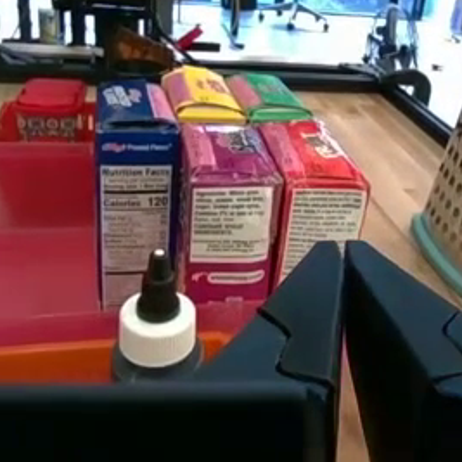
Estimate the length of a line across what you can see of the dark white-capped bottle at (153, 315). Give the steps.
Real span ≈ 2.5 cm
Edge pixels: (120, 315), (194, 315)
Apparent span = 194 − 120 = 74 px
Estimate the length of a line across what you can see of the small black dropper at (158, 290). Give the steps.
Real span ≈ 2.5 cm
Edge pixels: (158, 250), (158, 322)
Apparent span = 322 − 250 = 72 px
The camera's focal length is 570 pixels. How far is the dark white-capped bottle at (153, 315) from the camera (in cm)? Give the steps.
Depth = focal length × real span ÷ apparent span = 570 × 2.5 ÷ 74 = 19.3 cm
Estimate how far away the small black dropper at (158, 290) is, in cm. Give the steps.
Depth = focal length × real span ÷ apparent span = 570 × 2.5 ÷ 72 = 19.8 cm
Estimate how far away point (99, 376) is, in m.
0.240
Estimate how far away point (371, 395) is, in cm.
8.5
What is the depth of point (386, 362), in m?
0.075
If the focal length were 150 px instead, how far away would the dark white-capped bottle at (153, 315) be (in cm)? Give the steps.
Depth = focal length × real span ÷ apparent span = 150 × 2.5 ÷ 74 = 5.1 cm
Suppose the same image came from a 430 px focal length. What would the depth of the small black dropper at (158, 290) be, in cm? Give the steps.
Depth = focal length × real span ÷ apparent span = 430 × 2.5 ÷ 72 = 14.9 cm
